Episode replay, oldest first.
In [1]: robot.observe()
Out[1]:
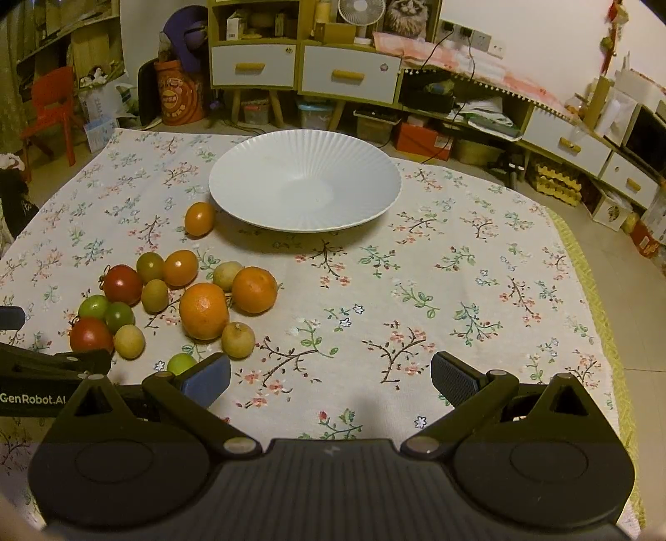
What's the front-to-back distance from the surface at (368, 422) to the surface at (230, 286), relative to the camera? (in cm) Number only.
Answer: 5.6
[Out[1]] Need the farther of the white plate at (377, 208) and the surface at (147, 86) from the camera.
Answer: surface at (147, 86)
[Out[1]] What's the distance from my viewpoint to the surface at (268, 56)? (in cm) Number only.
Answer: 94.1
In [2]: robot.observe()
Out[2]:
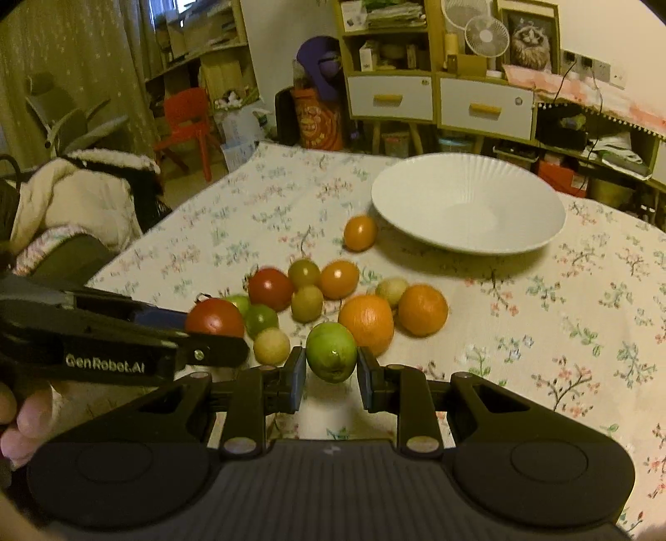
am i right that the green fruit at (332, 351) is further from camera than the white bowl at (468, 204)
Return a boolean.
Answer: False
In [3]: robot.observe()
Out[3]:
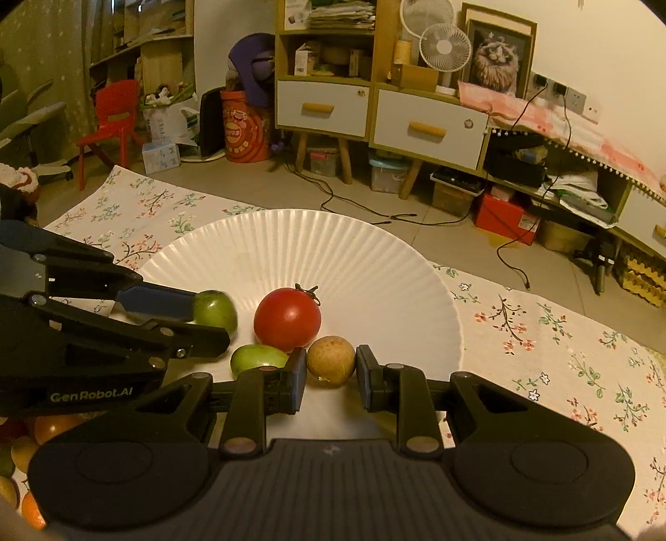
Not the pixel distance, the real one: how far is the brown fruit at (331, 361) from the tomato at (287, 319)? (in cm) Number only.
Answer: 4.9
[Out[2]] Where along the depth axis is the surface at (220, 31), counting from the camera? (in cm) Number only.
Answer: 145.0
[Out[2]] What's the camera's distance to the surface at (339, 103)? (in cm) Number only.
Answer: 130.7
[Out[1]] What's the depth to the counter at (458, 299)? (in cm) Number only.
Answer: 26.6
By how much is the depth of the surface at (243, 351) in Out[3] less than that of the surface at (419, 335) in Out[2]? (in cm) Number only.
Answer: 5.8
